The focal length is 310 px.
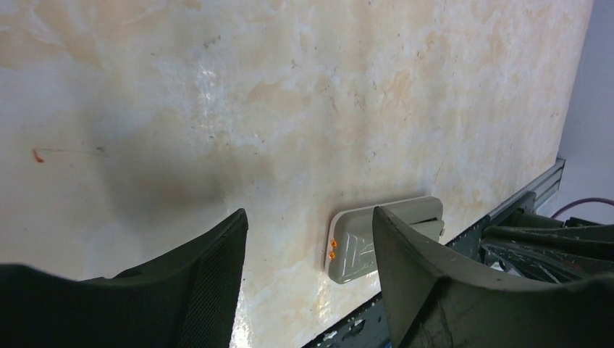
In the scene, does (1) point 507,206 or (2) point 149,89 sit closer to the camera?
(2) point 149,89

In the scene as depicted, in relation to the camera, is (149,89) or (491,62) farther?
(491,62)

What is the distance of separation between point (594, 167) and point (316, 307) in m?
0.706

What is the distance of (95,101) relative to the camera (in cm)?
11.2

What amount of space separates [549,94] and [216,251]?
0.579 m

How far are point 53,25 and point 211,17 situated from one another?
0.055m

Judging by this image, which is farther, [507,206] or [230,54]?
[507,206]

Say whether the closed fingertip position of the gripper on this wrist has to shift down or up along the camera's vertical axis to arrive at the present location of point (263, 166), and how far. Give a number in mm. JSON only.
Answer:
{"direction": "up", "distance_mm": 23}

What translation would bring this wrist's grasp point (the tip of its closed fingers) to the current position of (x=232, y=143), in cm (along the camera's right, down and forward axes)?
(-3.9, -3.4, 0.1)

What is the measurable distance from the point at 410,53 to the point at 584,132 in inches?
24.22

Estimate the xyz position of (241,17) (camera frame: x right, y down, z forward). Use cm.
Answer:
(-3.2, -7.0, 13.9)

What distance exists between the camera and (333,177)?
20.3 cm

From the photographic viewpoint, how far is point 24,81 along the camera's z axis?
99 mm

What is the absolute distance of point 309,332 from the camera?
8.85 inches

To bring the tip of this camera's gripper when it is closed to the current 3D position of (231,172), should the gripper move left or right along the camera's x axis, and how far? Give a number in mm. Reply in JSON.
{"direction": "left", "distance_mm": 40}

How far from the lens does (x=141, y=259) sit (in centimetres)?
13.5

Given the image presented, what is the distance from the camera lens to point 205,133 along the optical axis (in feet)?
0.463

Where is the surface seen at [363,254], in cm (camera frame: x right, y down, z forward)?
(3.5, 5.4, 21.1)

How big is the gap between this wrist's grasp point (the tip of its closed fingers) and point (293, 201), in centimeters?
3.8

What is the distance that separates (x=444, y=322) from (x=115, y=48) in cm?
13.6

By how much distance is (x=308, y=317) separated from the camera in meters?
0.220

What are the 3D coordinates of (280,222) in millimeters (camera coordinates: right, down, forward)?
(-18, 28, 183)

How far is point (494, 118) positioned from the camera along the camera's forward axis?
1.182ft

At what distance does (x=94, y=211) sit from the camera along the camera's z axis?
119 mm

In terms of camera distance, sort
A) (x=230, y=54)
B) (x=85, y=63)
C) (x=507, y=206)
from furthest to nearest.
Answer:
(x=507, y=206) > (x=230, y=54) > (x=85, y=63)

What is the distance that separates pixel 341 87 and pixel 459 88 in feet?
0.512

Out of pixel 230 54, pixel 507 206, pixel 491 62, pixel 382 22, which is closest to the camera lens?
pixel 230 54
